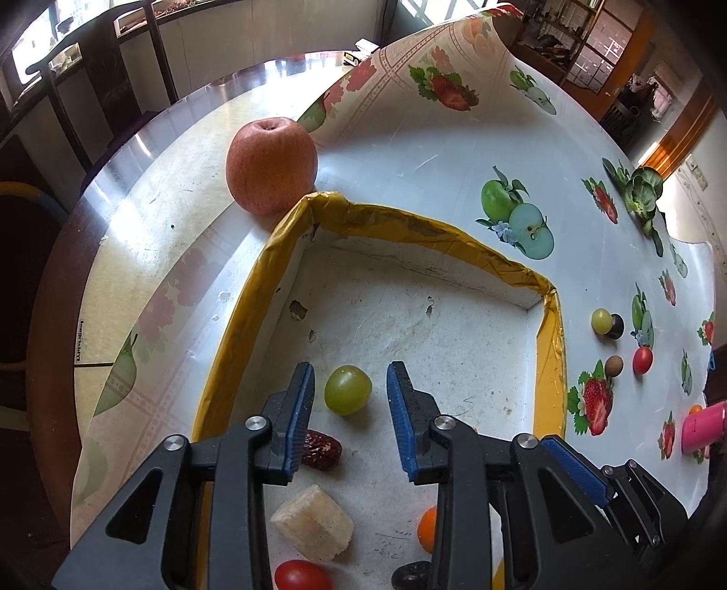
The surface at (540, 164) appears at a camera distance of 240 millimetres.
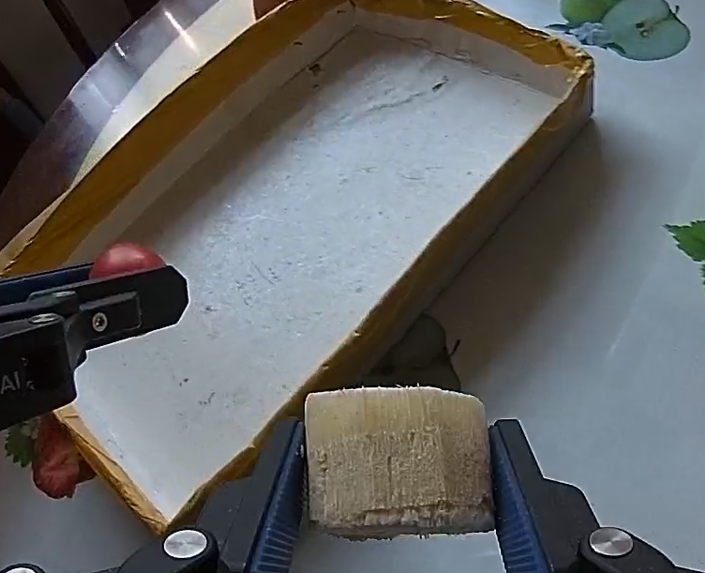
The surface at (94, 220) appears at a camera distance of 313 millimetres.
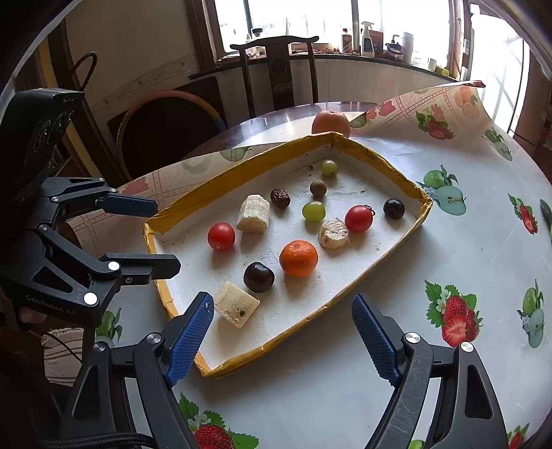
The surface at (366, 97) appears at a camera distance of 1069 millimetres.
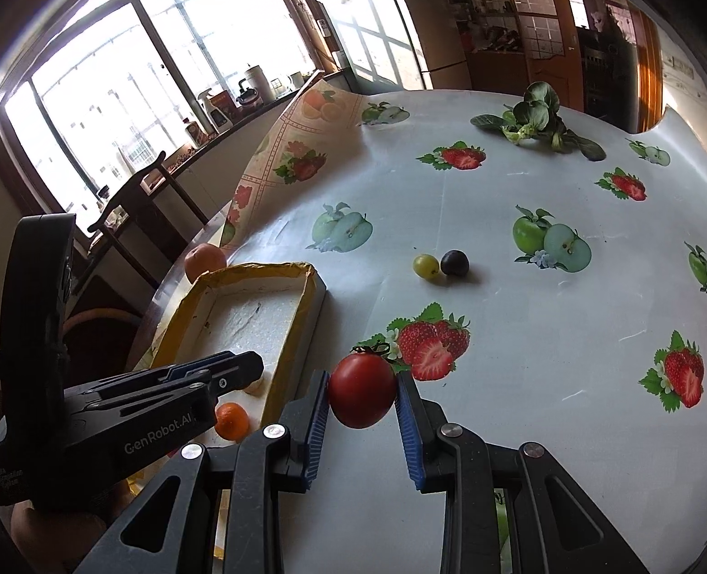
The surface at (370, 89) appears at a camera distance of 1418 millimetres.
